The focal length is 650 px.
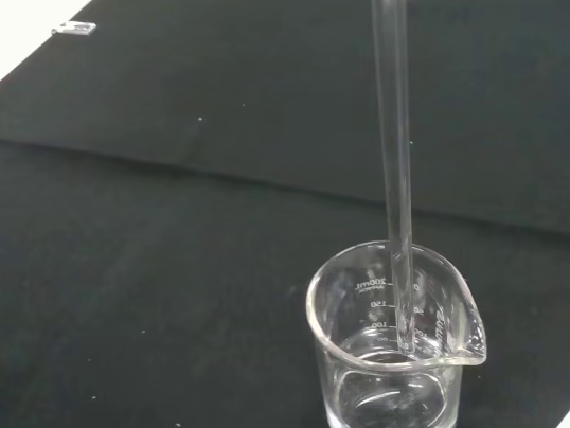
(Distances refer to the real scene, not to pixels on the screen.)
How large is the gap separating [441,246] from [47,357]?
0.821 feet

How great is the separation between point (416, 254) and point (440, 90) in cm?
28.4

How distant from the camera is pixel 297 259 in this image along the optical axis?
41.9cm

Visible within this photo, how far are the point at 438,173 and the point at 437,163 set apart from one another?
0.035 ft

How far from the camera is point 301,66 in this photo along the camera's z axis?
1.922ft

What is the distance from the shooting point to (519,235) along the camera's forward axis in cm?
41.2

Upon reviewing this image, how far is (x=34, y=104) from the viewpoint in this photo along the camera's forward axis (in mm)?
587

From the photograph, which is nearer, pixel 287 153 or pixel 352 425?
pixel 352 425

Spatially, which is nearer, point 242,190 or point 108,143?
point 242,190

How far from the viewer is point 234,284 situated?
1.341 ft

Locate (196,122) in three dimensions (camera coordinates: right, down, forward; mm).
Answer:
(-74, -77, 541)

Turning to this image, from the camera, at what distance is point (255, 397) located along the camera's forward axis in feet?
1.15

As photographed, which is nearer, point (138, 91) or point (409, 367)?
point (409, 367)

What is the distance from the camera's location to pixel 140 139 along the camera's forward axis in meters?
0.53

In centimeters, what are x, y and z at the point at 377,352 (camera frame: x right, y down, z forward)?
(4.6, 6.9, 32.2)

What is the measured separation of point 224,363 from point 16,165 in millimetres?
270

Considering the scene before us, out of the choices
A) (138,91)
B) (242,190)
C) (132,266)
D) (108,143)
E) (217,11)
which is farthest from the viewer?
(217,11)

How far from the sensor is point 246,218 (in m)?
0.45

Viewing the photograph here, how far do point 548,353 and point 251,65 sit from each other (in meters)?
0.37

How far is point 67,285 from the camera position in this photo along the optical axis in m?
0.42

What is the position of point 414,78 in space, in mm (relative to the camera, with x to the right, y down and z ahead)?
(110, -115, 551)

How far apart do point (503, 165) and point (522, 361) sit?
0.16 m

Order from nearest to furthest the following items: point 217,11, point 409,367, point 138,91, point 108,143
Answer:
point 409,367 → point 108,143 → point 138,91 → point 217,11
